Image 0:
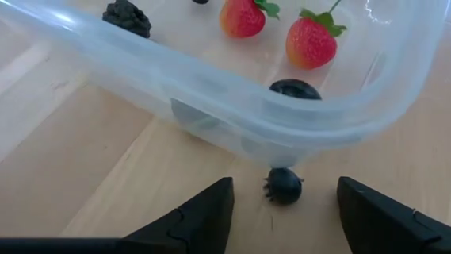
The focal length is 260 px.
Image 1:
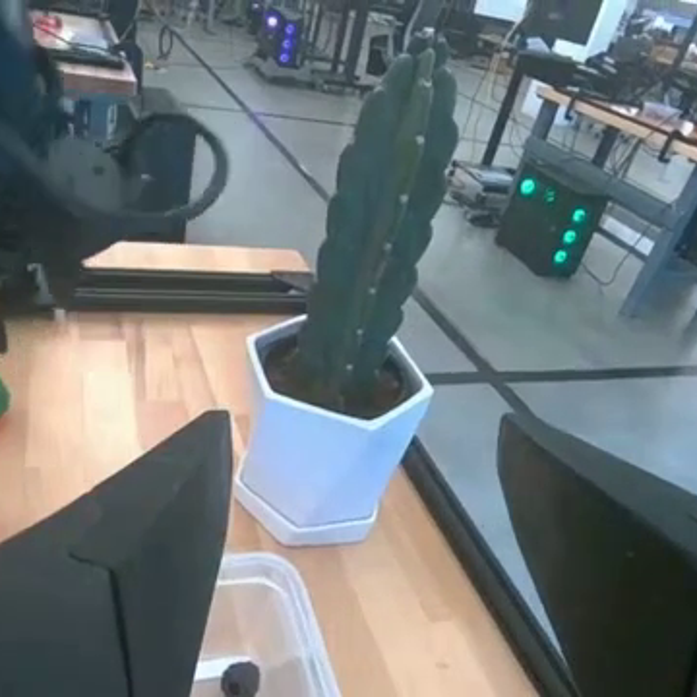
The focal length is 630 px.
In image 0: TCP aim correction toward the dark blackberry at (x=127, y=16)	3.1 in left / 2.9 in up
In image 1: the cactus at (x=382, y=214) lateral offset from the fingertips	1.7 in right
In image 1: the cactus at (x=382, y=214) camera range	15.0 in
